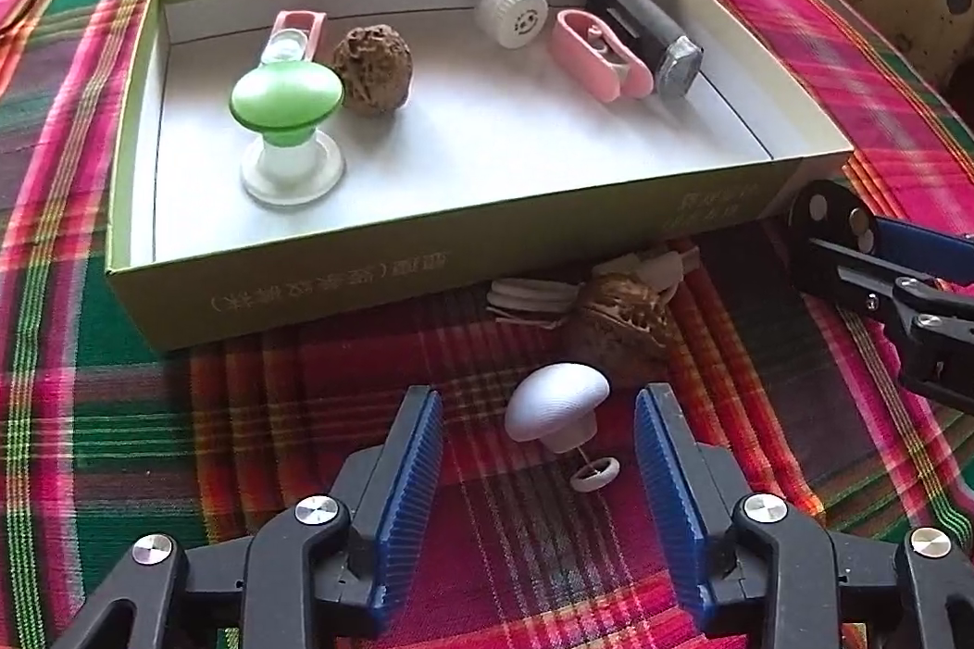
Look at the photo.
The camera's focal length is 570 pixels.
At its longest, the pink clip located at column 591, row 53 measures roughly 0.05 m.
By my estimate, the shallow green-sided cardboard box is 0.12 m from the camera.
The camera is separated from the pink clip located at column 591, row 53 by 0.22 m.
